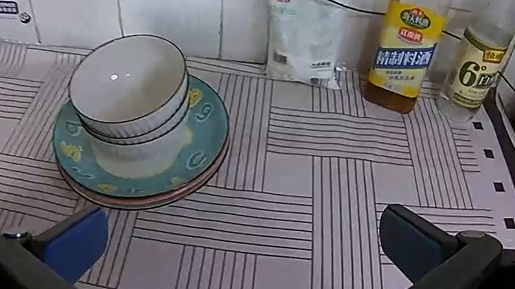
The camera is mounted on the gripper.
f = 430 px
If the smaller white bowl near (127, 88) were nudged away from the picture's centre line, which way would it travel, right or left?

Left

Should a rope on the smaller white bowl near (127, 88) be pulled leftwards to centre it in the frame?

No

